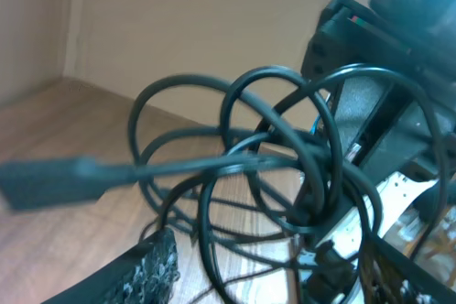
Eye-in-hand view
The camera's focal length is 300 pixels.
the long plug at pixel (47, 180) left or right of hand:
left
